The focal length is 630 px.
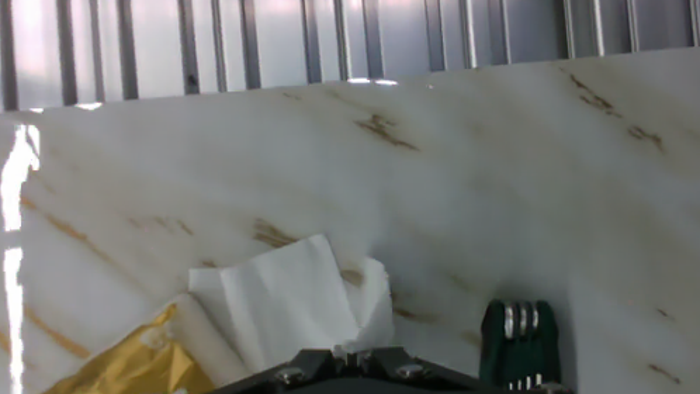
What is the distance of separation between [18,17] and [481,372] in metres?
0.370

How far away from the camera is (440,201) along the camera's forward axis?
39.9 cm

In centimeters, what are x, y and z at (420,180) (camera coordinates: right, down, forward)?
(4.5, -1.0, 39.9)

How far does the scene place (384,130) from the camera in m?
0.401

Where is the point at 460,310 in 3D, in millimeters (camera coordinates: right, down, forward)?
(69, 71, 398)

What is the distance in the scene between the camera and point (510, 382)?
37.9 centimetres

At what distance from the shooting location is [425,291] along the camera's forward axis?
1.309 feet

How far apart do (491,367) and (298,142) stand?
0.592 feet

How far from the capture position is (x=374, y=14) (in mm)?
404

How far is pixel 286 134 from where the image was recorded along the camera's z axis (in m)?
0.404

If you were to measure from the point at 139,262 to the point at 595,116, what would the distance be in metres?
0.302

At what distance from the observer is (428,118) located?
0.399m

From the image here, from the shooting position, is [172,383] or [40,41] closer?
[172,383]

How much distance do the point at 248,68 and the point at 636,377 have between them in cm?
31.0

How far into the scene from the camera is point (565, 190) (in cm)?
39.4

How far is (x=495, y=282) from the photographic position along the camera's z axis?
15.61 inches

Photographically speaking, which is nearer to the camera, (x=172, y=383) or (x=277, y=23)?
(x=172, y=383)

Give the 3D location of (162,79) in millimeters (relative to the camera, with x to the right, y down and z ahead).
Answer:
(-121, -76, 411)

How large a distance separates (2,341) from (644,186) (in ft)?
1.366

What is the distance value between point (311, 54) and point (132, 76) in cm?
11.6
